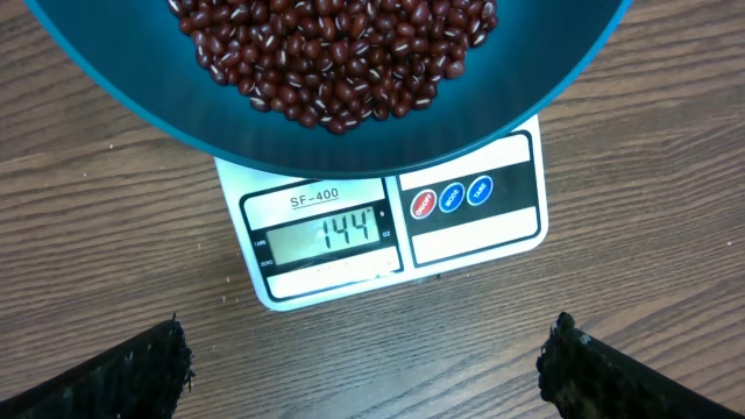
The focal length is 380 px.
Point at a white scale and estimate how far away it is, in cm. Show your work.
Location: (342, 238)
Opposite edges: (237, 237), (545, 195)
Size in pixels = sqrt((545 - 237)**2 + (237 - 195)**2) = 311 px
Actual size ~ 15.3 cm
Depth = focal length * actual size / size in pixels = 380 * 15.3 / 311 = 18.7 cm
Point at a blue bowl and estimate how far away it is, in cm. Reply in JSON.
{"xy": [118, 35], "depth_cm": 10.8}
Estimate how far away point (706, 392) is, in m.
0.231
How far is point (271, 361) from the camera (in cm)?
20.6
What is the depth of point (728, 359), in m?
0.229
